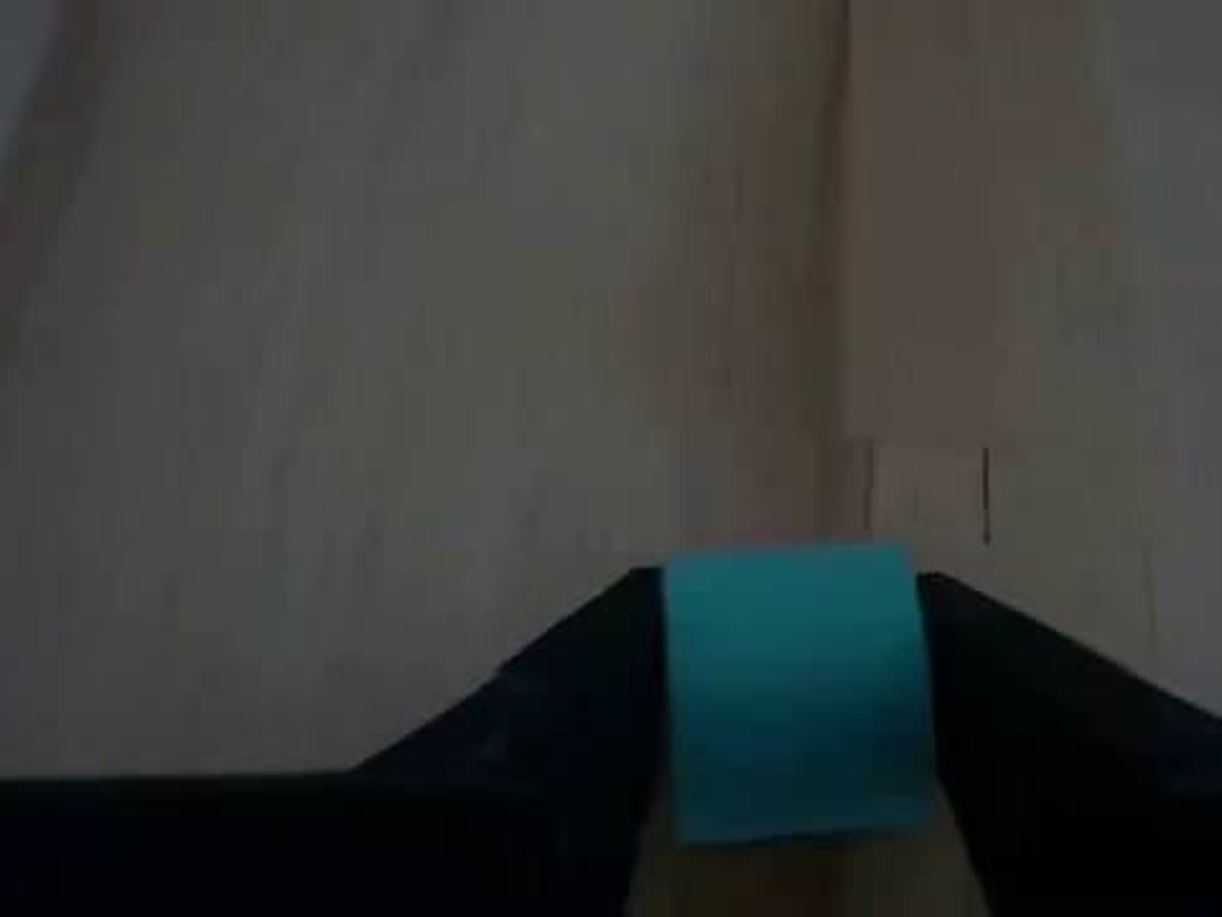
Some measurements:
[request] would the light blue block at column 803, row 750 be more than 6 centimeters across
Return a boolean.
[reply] false
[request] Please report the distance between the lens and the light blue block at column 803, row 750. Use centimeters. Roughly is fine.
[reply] approx. 9 centimeters
